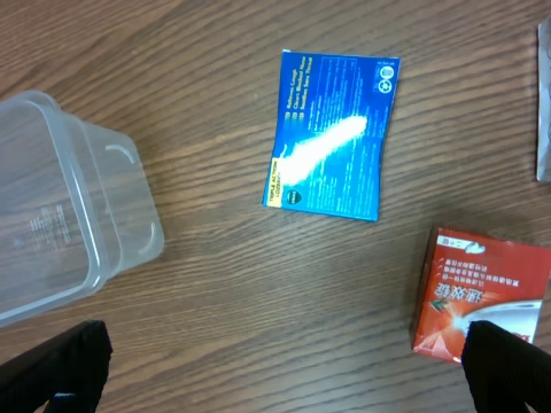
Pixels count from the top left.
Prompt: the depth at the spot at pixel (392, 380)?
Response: 28.0 centimeters

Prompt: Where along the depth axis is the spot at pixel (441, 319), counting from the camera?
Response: 24.1 centimeters

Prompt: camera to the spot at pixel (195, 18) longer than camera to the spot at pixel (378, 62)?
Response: yes

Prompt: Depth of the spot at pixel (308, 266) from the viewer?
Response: 29.3 centimeters

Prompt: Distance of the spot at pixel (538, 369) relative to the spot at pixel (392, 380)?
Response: 24.1 centimeters

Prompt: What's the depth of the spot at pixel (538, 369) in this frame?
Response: 6.6 centimeters

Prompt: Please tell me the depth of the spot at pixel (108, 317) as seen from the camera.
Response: 33.6 centimeters

